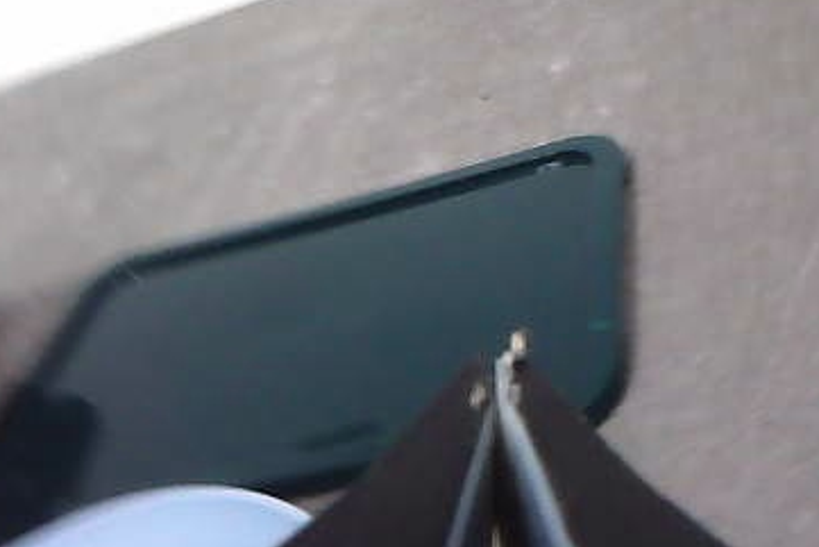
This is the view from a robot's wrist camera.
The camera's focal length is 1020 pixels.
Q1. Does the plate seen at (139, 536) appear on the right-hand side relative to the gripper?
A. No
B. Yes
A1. A

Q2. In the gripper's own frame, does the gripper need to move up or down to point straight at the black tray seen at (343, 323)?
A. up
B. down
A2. B

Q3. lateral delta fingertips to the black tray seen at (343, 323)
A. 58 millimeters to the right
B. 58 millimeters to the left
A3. B

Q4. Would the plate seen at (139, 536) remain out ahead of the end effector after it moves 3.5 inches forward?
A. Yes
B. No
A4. A

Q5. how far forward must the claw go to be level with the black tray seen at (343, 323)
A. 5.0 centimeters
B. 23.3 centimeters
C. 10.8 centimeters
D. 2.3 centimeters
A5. B

